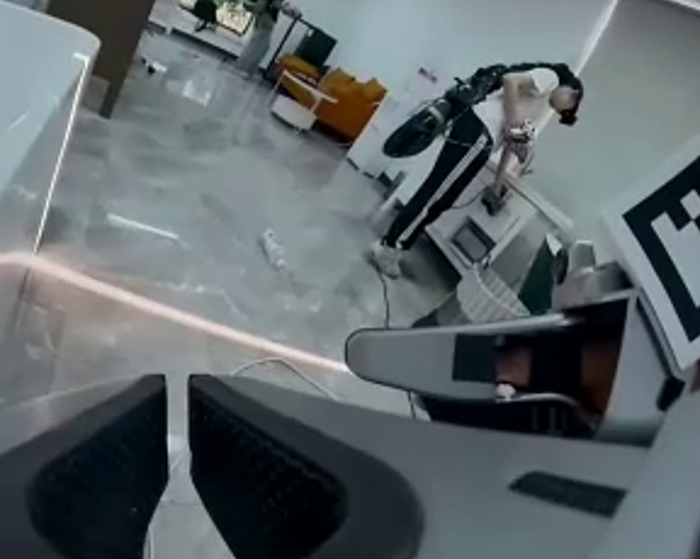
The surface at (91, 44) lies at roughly 537 millimeters from the camera.
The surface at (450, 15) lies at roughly 3337 millimeters from the camera.
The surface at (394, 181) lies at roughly 3418 millimeters from the camera.
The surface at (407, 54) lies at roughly 3710 millimeters from the camera.
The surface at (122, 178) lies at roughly 1171 millimeters from the camera.
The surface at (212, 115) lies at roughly 2343 millimeters from the camera.
